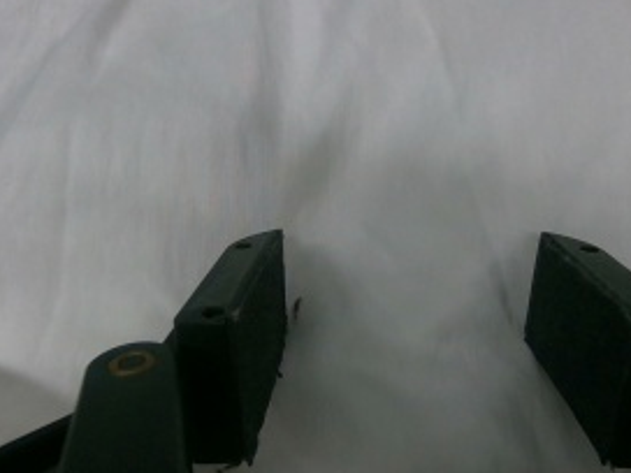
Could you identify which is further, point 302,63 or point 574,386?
point 302,63

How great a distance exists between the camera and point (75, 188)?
0.150 meters

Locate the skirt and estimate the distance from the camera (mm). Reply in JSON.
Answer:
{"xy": [388, 112], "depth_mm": 147}

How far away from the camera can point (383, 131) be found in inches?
5.74

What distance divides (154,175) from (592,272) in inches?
4.64

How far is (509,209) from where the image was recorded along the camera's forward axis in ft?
0.445

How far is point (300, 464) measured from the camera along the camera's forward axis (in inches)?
4.68

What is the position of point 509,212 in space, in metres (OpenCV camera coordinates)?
(0.054, -0.007, 0.136)

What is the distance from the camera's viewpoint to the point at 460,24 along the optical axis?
0.508 feet

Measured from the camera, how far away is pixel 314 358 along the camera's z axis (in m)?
0.107

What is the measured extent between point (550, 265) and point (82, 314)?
119 millimetres

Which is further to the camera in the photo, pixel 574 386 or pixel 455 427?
pixel 455 427

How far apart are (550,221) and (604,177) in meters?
0.024

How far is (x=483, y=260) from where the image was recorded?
0.121 metres

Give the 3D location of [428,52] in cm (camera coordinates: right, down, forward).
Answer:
(3.5, -5.6, 15.3)

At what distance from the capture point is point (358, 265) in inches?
5.33

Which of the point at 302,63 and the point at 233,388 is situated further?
the point at 302,63

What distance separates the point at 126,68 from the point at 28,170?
0.137 feet
